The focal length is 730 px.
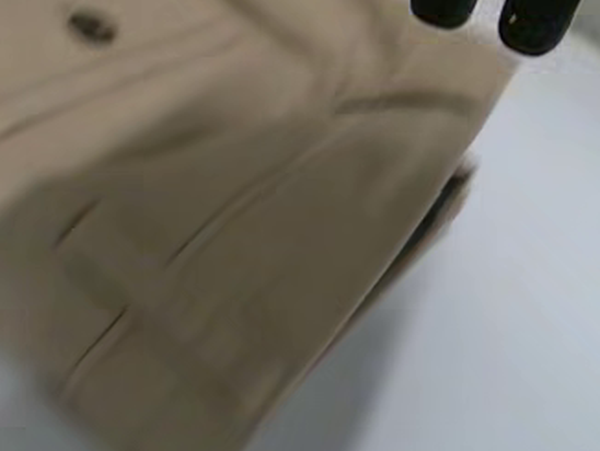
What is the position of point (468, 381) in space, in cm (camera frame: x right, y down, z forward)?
(5.0, 4.7, 22.7)

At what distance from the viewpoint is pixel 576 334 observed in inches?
10.45

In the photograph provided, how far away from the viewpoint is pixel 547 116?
1.390 feet

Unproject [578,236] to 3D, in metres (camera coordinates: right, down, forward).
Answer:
(0.119, 0.004, 0.320)

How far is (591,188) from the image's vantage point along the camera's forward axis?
365mm

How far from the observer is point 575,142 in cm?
40.9

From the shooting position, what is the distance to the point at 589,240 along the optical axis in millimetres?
321

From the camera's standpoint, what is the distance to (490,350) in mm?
241

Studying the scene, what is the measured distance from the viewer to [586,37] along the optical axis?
1.995ft

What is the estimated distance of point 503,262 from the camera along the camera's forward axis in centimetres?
28.0

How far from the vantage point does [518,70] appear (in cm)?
46.6
